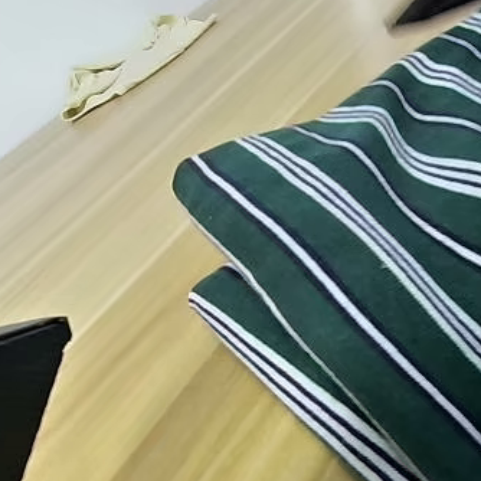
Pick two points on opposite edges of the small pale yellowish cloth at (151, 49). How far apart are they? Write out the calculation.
True span ≈ 19.9 cm
Opposite edges: (64, 103), (202, 18)
Apparent span = √((202 - 64)² + (103 - 18)²) = 162 px
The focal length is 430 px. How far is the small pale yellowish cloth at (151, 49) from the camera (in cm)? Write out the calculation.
Distance = focal length × true span / apparent span = 430 × 19.9 / 162 = 52.8 cm
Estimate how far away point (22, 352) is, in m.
0.079
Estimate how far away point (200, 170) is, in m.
0.158
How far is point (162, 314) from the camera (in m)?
0.177
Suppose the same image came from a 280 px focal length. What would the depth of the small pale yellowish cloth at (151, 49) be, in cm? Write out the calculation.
Distance = focal length × true span / apparent span = 280 × 19.9 / 162 = 34.4 cm
